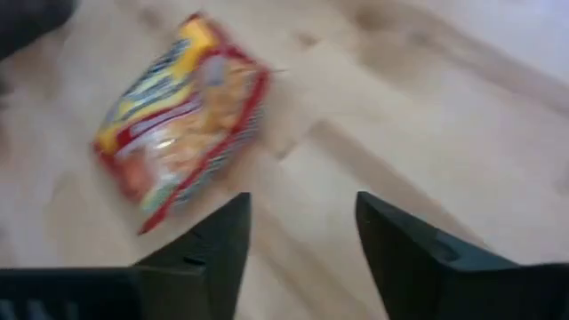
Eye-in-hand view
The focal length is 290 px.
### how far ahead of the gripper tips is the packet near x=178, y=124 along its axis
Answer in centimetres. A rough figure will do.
10 cm

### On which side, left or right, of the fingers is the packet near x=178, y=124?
left

